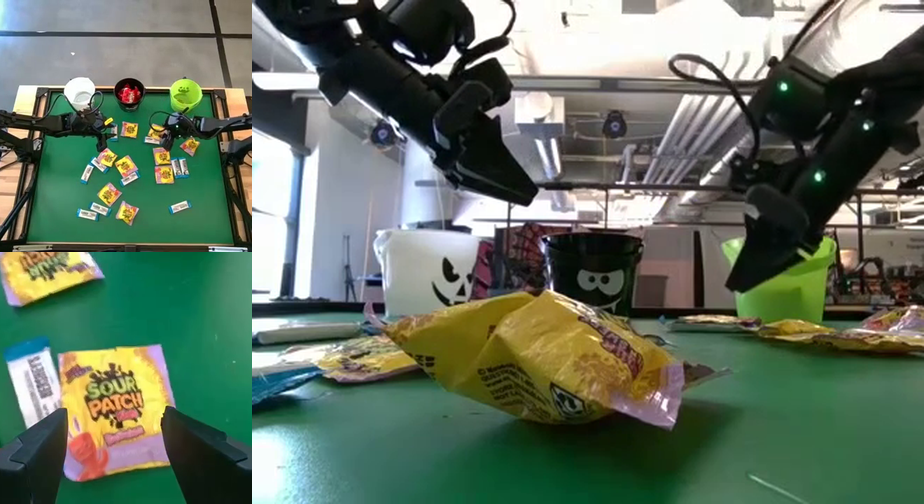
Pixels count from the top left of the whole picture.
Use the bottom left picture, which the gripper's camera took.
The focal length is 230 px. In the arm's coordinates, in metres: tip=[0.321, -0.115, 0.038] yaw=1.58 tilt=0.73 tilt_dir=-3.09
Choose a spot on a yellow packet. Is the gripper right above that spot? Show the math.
Yellow packet: at (116, 409)
Spot straight below the gripper: (115, 427)
Offset right in the picture ≈ 0.001 m
Offset up in the picture ≈ 0.011 m
Picture right, in the arm's axes = (cos(yaw), sin(yaw)) = (cos(1.58), sin(1.58)) = (-0.009, 1.000)
Picture up, in the arm's axes = (-sin(yaw), cos(yaw)) = (-1.000, -0.009)
Move = offset right × picture right + offset up × picture up = 0.001 × (-0.009, 1.000) + 0.011 × (-1.000, -0.009) = (-0.011, 0.001) m
Target = tip + move = (0.321, -0.115) + (-0.011, 0.001) = (0.310, -0.114) m
Distance to move = √((-0.011)² + 0.001²) = 0.011 m
Lined up (within 0.02 m)? 0.011 < 0.02, so yes
